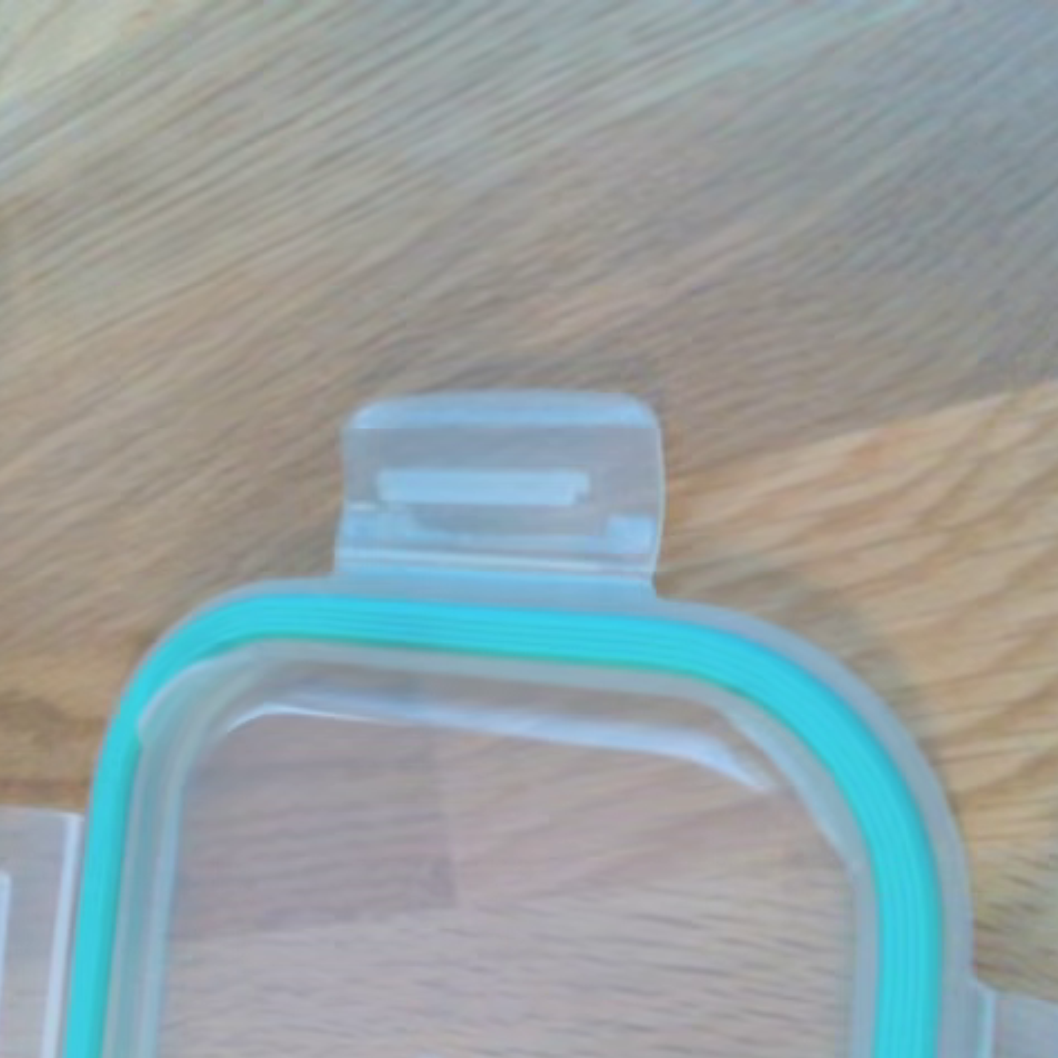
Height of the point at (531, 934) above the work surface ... 0.0 centimeters
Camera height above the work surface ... 16.8 centimeters
